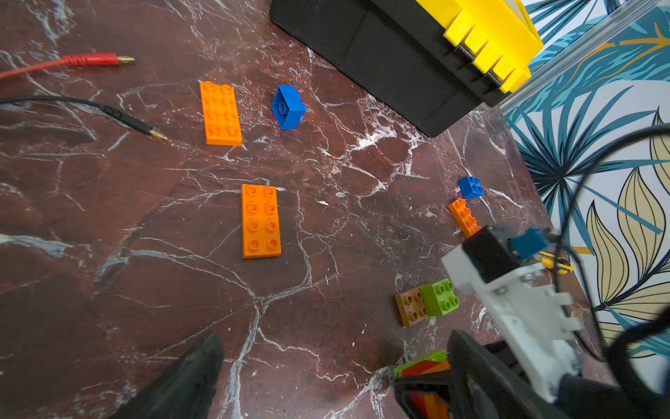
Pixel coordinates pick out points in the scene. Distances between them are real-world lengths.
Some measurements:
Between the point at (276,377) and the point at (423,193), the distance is 30.0 cm.
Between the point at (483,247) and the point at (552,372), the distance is 7.3 cm.
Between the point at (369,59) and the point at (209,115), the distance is 24.4 cm.
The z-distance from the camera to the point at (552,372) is 13.5 cm.
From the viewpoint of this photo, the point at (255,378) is 17.6 cm away.
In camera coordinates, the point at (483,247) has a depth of 16.2 cm.
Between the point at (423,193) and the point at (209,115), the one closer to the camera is the point at (209,115).
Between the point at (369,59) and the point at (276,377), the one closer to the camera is the point at (276,377).
